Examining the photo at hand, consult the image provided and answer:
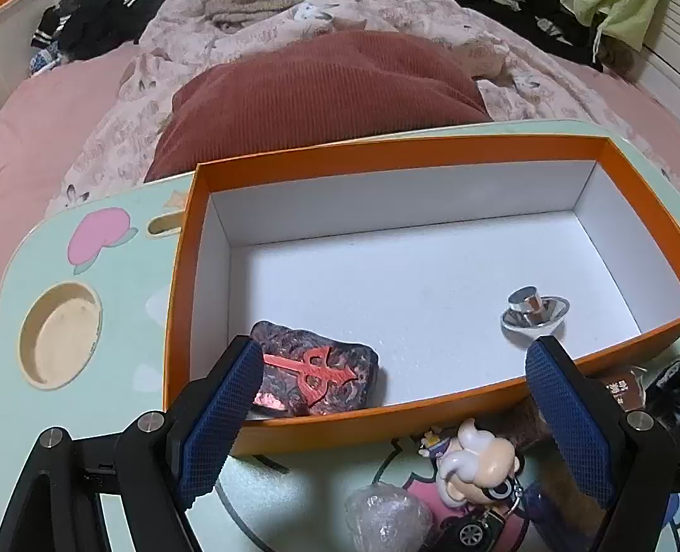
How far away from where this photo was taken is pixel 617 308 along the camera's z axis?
0.20 metres

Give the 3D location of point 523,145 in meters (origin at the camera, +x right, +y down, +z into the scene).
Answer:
(0.108, -0.077, 0.203)

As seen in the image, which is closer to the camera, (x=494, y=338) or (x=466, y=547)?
(x=466, y=547)

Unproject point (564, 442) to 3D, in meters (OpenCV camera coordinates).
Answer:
(0.052, 0.042, 0.076)

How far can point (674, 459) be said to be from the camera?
0.05 metres

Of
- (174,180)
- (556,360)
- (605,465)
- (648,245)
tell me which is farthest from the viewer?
(174,180)

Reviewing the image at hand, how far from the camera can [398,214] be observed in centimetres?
23.6

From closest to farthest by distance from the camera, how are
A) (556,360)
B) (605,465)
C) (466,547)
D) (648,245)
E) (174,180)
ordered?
1. (605,465)
2. (556,360)
3. (466,547)
4. (648,245)
5. (174,180)

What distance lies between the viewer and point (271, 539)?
141mm

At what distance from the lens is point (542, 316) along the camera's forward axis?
0.19 m

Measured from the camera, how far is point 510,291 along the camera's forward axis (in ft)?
0.71

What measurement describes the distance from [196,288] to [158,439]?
0.12 metres

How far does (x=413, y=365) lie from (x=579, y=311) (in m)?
0.11

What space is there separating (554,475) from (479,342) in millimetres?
84

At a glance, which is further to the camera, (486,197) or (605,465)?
(486,197)

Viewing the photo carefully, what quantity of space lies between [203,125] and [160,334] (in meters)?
0.19

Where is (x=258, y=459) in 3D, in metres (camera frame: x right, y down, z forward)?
(-0.040, 0.085, 0.164)

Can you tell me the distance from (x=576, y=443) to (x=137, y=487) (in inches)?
3.67

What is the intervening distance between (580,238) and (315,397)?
0.681 feet

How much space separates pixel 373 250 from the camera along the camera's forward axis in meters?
0.24

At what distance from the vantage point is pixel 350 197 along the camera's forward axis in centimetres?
22.3

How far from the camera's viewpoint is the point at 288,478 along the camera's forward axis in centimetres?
15.9

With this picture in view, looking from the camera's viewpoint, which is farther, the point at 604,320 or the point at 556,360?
the point at 604,320
